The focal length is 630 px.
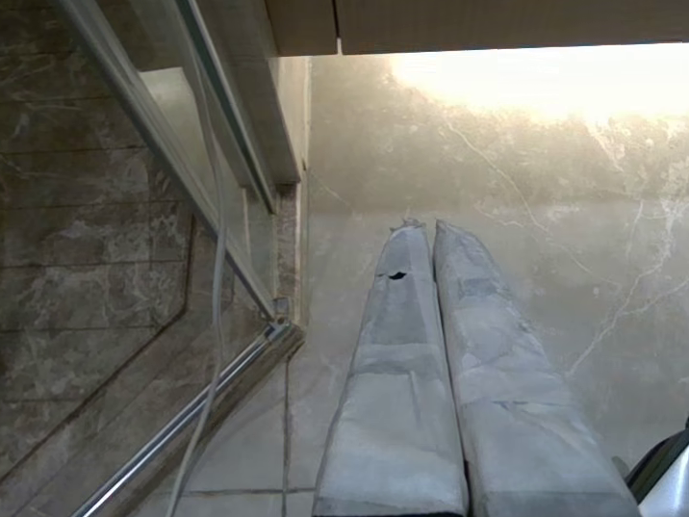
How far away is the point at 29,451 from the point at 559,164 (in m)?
0.65

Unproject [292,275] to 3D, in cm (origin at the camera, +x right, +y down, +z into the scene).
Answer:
(-5.6, 1.9, 65.8)

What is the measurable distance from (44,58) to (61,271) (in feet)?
0.96

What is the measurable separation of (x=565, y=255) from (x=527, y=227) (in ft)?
0.17

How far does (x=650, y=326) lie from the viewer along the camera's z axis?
2.106 feet

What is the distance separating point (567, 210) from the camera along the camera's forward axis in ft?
2.30

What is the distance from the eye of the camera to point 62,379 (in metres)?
0.63

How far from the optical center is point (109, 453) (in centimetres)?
59.3

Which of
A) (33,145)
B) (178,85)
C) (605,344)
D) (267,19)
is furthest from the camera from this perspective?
(33,145)

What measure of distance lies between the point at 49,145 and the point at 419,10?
18.55 inches

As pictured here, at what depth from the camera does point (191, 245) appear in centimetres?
68.9

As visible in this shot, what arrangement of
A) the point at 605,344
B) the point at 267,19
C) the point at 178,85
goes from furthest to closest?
the point at 605,344 > the point at 267,19 > the point at 178,85

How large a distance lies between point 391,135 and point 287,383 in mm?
325

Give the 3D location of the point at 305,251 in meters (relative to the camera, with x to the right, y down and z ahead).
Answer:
(-0.044, -0.007, 0.691)

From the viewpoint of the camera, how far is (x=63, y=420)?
2.008 ft

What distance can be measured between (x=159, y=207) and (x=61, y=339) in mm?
176

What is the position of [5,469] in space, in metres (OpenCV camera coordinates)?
(-0.326, 0.203, 0.596)

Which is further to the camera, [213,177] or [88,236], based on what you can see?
[88,236]

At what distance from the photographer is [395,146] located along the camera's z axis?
29.47 inches

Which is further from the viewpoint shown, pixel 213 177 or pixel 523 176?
pixel 523 176

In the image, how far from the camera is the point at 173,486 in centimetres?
59.2

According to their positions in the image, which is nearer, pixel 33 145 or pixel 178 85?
pixel 178 85

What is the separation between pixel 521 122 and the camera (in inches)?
29.52
